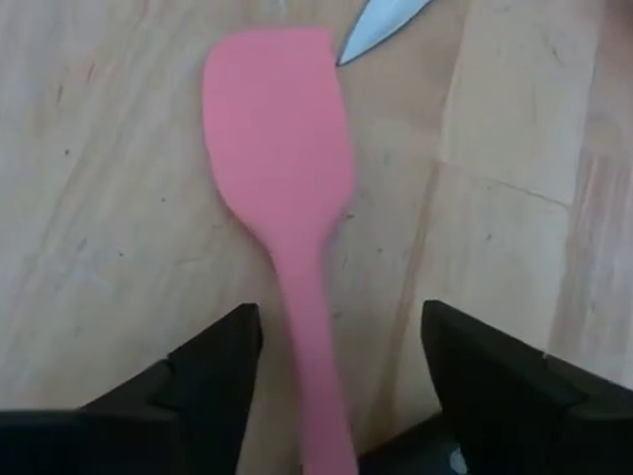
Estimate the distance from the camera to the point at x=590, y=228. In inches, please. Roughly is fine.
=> About 5 inches.
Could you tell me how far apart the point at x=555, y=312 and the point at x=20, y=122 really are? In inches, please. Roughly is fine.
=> About 6 inches.
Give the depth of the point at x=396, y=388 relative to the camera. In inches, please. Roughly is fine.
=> About 4 inches.
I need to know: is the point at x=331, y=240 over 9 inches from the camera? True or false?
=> False.
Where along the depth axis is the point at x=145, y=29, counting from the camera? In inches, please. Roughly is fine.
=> About 4 inches.
